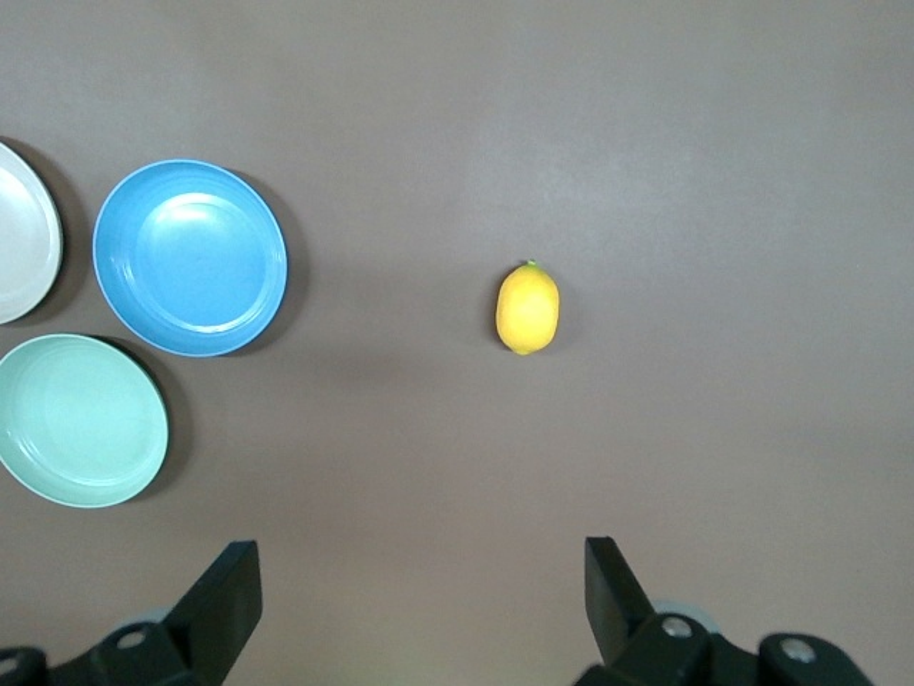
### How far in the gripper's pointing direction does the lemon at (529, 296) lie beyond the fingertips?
approx. 360 mm

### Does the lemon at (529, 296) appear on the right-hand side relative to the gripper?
yes

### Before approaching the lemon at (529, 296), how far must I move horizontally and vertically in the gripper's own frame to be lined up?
right 78 mm, up 64 mm

